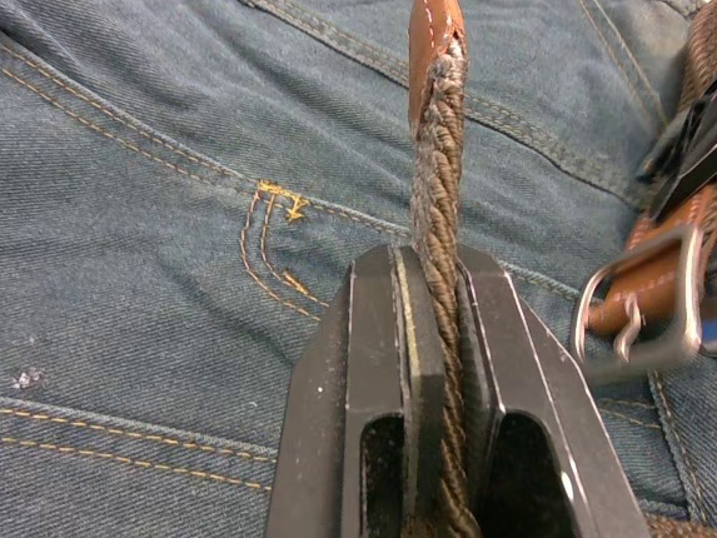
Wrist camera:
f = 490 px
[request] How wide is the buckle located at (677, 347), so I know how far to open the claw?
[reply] 3.4 centimetres.
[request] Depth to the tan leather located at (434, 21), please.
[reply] 8.4 centimetres.
